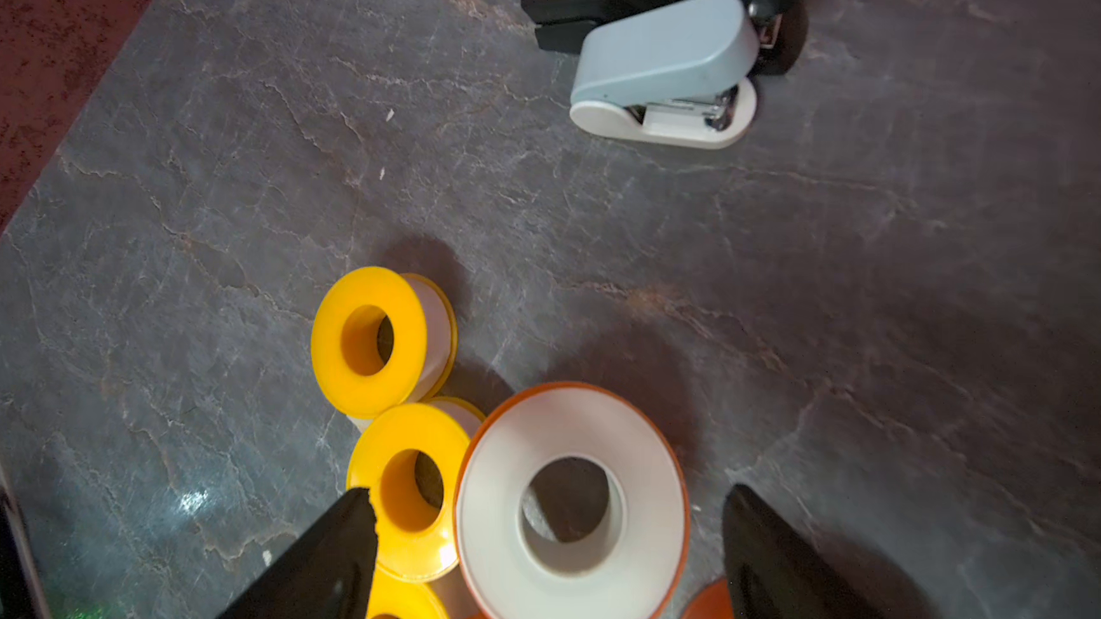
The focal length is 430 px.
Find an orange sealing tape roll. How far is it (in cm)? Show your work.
Location: (365, 385)
Endpoints: (356, 270), (406, 401)
Size in pixels = √((406 − 356)² + (401 − 270)²) = 140 px
Physical size ≈ 5.6 cm
Distance from the camera = focal length × physical size / size in pixels = 430 × 5.6 / 140 = 17.2 cm
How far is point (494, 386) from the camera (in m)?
0.181
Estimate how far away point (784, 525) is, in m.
0.080
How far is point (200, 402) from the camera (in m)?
0.235
